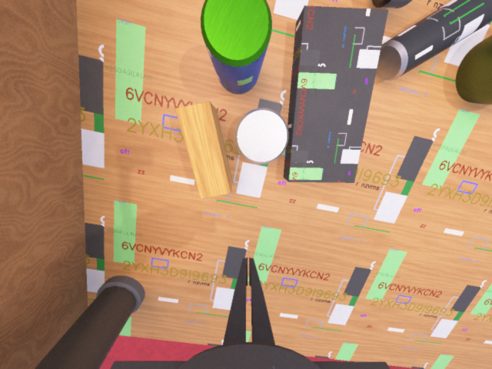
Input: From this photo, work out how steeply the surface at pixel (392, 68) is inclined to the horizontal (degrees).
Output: 90
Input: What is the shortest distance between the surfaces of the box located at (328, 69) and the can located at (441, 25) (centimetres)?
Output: 0.8
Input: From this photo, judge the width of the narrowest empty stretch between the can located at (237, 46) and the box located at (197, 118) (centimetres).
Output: 3.3
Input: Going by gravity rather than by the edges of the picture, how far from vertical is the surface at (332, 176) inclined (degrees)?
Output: 90
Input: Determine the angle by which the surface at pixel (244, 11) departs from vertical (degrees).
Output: 90
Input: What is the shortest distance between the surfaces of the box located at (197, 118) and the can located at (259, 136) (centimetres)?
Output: 2.0
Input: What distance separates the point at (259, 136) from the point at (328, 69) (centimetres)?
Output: 13.2
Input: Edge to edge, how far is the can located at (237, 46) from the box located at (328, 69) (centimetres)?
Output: 5.2
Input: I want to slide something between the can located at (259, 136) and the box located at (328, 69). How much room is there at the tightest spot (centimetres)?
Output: 0.4
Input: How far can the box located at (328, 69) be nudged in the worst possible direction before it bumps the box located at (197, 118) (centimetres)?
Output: 9.4
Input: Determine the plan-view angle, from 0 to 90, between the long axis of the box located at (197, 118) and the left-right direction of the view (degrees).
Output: 79
